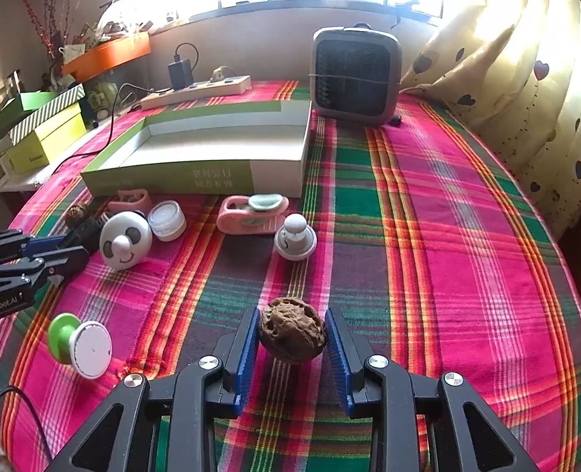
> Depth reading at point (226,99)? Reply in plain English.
It's 42.5 cm away.
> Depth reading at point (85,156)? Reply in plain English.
It's 32.9 cm away.
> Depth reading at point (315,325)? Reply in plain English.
It's 10.3 cm away.
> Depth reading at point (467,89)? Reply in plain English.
It's 38.2 cm away.
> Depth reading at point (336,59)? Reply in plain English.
It's 25.9 cm away.
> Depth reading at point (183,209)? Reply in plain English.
It's 20.1 cm away.
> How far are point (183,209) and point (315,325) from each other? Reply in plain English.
Just about 15.4 cm.
